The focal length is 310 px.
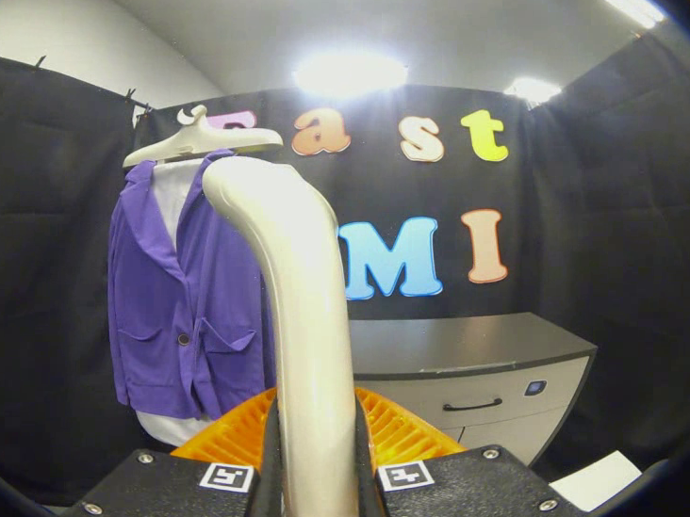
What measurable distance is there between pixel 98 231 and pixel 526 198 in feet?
5.515

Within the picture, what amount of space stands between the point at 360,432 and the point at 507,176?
48.90 inches

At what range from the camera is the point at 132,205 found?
473 mm

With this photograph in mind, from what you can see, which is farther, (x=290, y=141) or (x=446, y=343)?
(x=290, y=141)

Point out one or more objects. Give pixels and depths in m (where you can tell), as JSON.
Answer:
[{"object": "purple jacket", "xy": [174, 300], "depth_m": 0.484}, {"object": "garment steamer", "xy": [297, 300], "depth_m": 0.119}, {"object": "pale hanger", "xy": [201, 140]}, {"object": "grey cabinet", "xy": [476, 366], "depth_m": 0.449}]

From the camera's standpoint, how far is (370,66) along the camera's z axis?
8.160 ft

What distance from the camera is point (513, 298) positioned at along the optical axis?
104.8cm

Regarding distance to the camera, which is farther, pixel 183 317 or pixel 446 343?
pixel 446 343

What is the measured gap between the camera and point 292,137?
108.7 cm

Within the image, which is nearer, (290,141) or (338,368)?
(338,368)

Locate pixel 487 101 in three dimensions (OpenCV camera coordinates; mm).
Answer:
(640, -773, 1075)

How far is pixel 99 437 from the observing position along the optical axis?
2.191 ft

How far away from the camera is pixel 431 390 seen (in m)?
0.448

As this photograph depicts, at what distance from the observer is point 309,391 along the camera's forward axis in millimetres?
104

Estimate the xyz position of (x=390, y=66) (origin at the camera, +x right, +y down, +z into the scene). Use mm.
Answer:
(507, -2167, 2475)

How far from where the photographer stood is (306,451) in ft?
0.292

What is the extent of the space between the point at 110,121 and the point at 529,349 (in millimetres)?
1678

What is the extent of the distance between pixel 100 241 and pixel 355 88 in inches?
48.96
